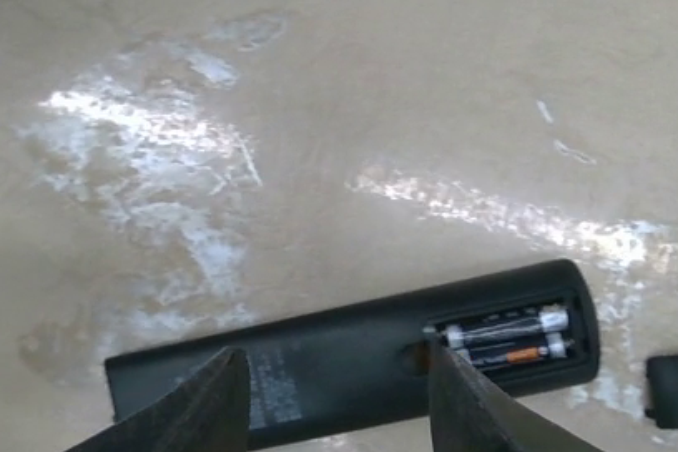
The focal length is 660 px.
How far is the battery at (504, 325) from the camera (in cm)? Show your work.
True size: about 4.3 cm
Edges: (444, 337), (566, 314)
Size in pixels = sqrt((566 - 444)^2 + (337 - 314)^2) = 124 px
Depth = focal length * true size / size in pixels = 660 * 4.3 / 124 = 22.9 cm
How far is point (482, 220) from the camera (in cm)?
24.8
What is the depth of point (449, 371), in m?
0.12
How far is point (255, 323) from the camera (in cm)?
25.6
